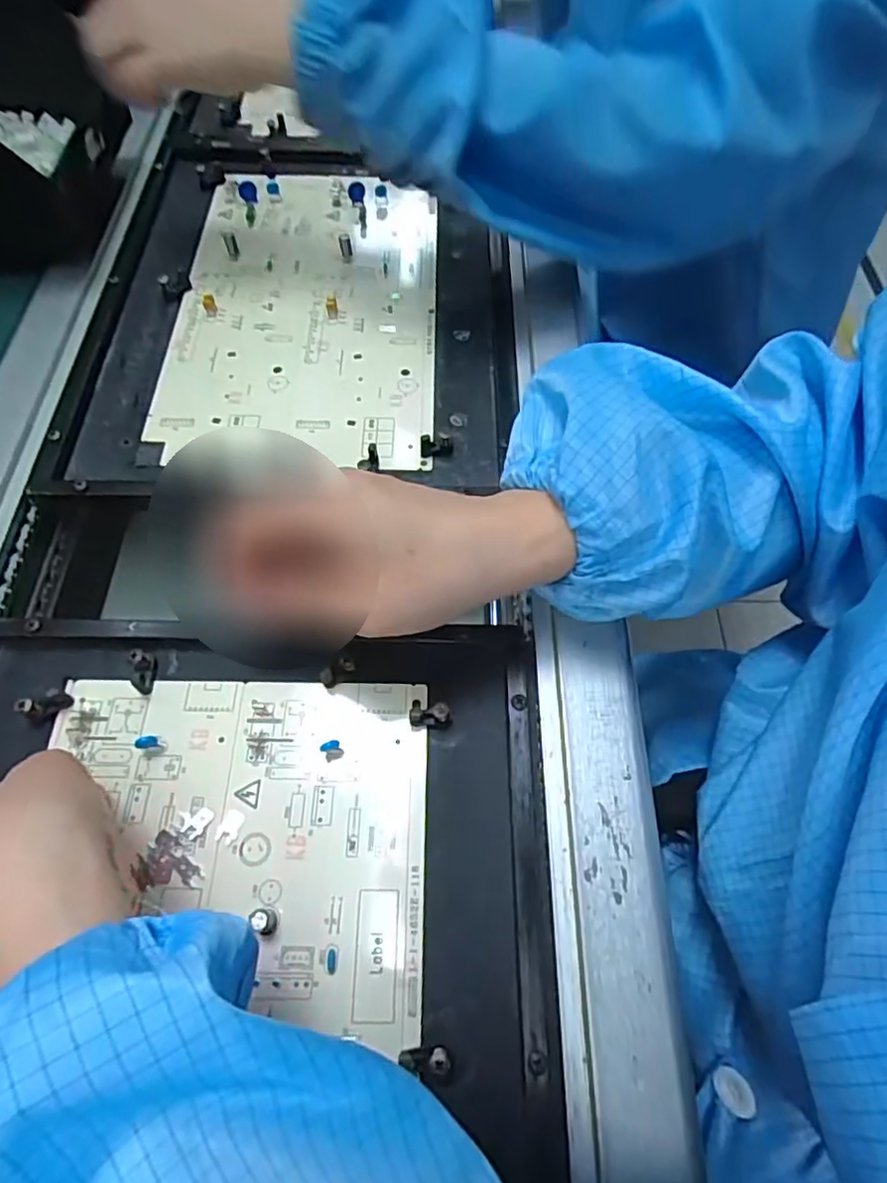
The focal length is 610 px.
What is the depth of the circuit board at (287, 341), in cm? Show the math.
Edge pixels: (159, 371), (435, 371)
Actual span ≈ 19.2 cm
Span in pixels = 435 − 159 = 276 px
Distance from the camera = focal length × actual span / span in pixels = 610 × 19.2 / 276 = 42.4 cm
